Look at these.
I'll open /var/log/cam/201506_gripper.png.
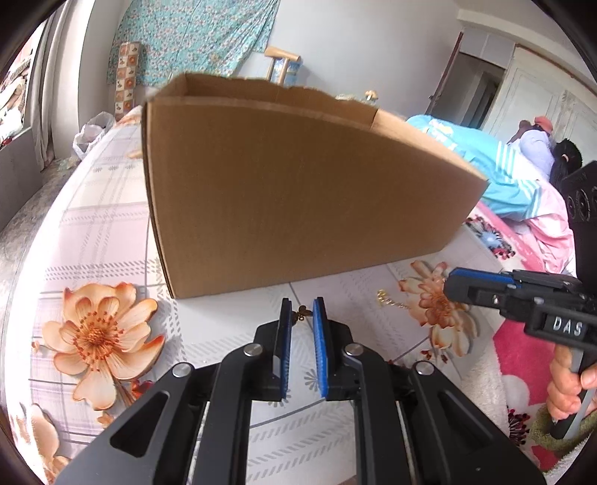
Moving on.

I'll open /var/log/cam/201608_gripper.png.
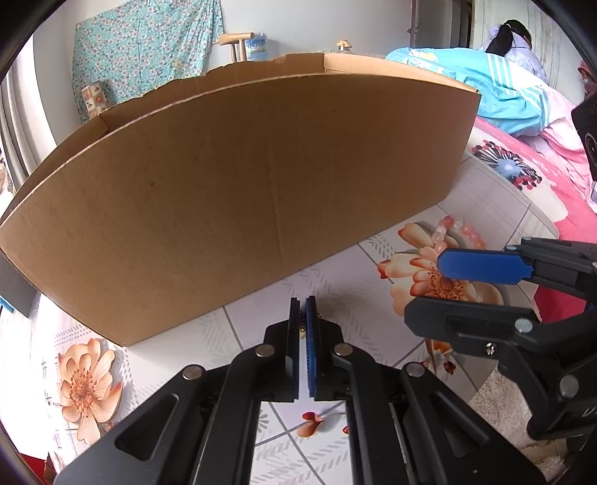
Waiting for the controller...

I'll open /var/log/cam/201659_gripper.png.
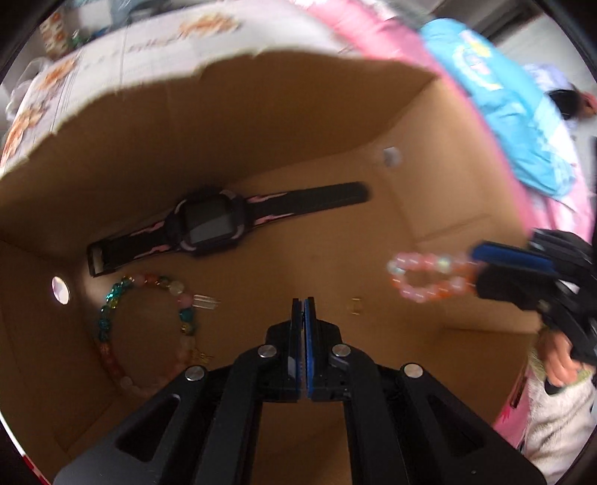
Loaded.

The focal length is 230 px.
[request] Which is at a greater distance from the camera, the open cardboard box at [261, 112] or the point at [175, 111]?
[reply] open cardboard box at [261, 112]
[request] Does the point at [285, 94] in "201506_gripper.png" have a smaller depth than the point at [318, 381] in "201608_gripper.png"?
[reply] no
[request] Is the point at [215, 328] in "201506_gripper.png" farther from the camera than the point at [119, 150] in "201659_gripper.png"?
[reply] yes
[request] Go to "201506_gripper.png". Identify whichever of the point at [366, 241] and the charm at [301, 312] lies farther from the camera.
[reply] point at [366, 241]
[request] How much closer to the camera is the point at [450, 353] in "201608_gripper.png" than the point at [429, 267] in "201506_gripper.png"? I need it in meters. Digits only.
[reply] 0.123
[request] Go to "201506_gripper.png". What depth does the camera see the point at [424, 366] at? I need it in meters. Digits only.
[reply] 0.064
